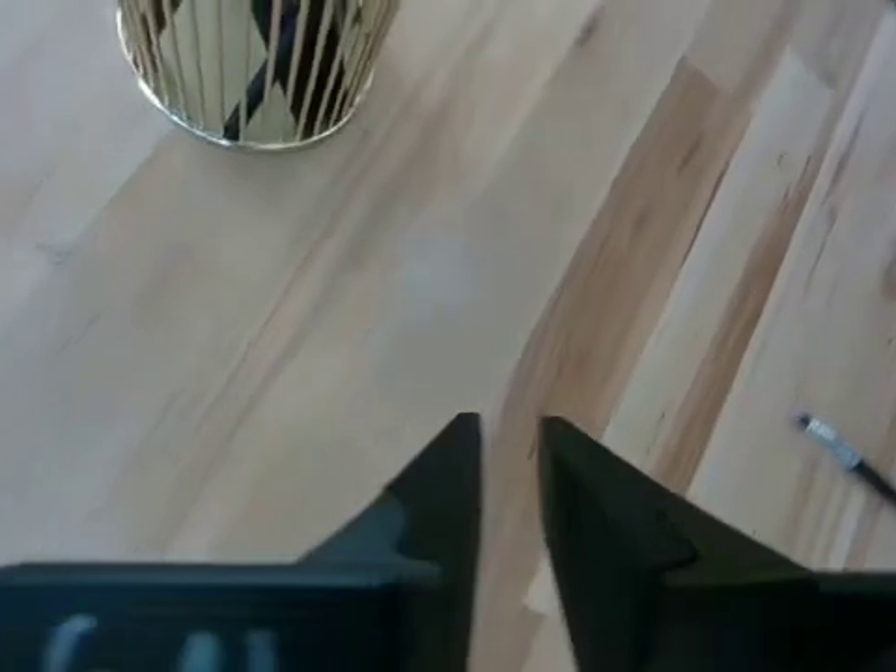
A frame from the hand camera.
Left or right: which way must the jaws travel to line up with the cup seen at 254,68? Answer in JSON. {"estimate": "left"}
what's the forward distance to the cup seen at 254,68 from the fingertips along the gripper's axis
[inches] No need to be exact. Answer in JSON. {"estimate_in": 3}
